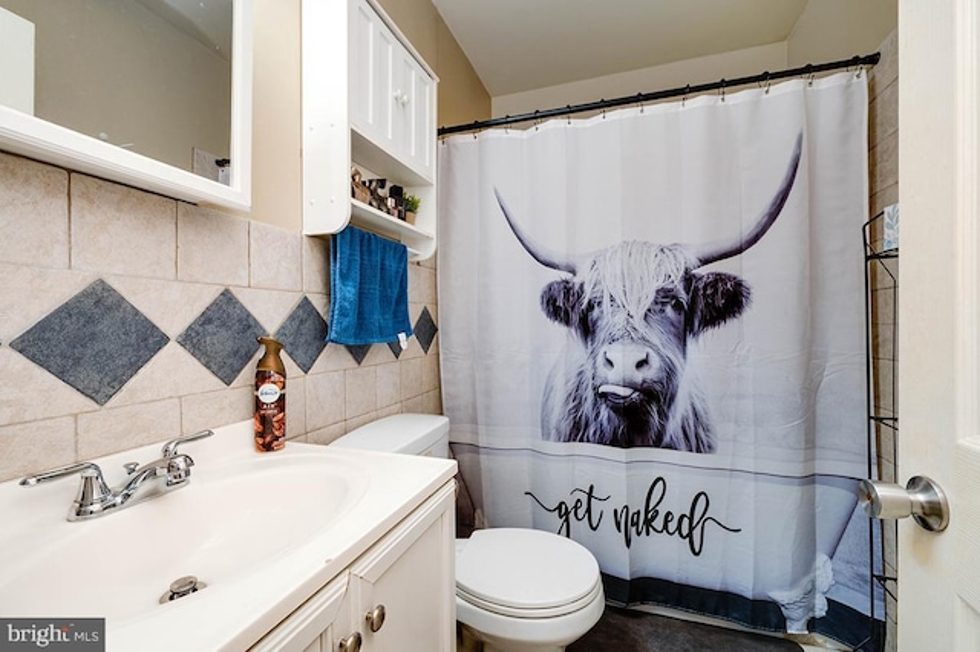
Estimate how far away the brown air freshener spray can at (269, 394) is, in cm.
88.7
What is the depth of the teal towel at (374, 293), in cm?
117.7
